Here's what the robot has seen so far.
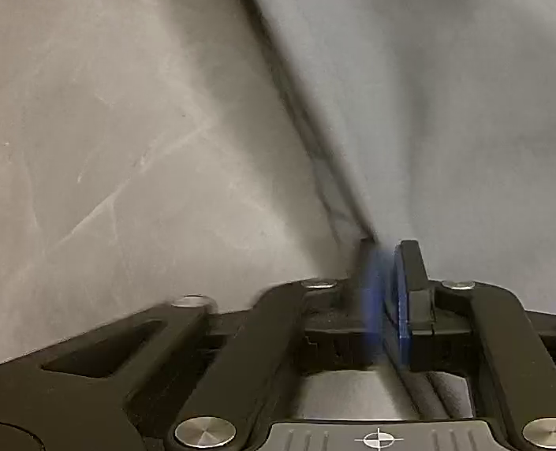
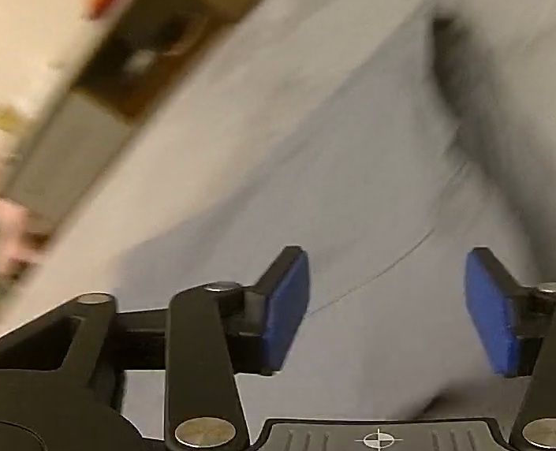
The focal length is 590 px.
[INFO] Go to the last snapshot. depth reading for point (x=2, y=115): 217.1 cm
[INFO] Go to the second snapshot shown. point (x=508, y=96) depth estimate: 26.5 cm
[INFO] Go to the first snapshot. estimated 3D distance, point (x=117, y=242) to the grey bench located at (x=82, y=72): 6.6 cm
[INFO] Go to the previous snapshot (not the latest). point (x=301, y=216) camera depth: 19.1 cm
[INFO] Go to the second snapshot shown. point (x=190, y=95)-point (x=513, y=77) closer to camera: point (x=513, y=77)
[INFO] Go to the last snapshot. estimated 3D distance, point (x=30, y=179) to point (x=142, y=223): 158.9 cm
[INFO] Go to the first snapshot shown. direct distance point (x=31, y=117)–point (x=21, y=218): 3.7 cm
